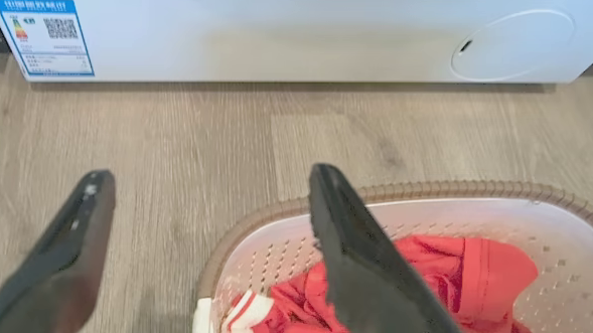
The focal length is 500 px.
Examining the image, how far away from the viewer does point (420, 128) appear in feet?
1.872

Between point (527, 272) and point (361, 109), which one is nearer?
point (527, 272)

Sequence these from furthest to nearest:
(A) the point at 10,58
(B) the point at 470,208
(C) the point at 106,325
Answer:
(A) the point at 10,58, (C) the point at 106,325, (B) the point at 470,208

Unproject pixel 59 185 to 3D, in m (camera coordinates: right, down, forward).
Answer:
(-0.234, 0.020, 0.467)

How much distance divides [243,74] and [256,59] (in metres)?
0.031

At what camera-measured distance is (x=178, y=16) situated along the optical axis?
41.3 centimetres

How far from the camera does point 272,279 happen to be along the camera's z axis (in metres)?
0.401

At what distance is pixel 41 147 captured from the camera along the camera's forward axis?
48.0 cm

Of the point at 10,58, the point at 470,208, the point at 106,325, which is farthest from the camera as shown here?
the point at 10,58

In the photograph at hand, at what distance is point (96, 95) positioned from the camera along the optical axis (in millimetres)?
516

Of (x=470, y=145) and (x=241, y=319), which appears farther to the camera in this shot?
(x=470, y=145)

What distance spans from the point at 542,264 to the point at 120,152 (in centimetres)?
38.4

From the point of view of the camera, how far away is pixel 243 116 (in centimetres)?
53.7

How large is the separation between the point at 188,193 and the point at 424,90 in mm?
298

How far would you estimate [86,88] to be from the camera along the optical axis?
517 millimetres

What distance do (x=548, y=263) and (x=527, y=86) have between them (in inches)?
11.56

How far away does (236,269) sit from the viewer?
0.340 m

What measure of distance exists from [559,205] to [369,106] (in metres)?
0.244

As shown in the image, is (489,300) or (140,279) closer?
(489,300)

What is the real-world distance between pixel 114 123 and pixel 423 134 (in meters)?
0.337

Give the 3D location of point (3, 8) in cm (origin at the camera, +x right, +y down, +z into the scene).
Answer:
(-24.8, -13.4, 38.0)

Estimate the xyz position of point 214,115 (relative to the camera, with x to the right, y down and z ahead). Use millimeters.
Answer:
(-89, -56, 531)

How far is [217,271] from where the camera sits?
0.308 m
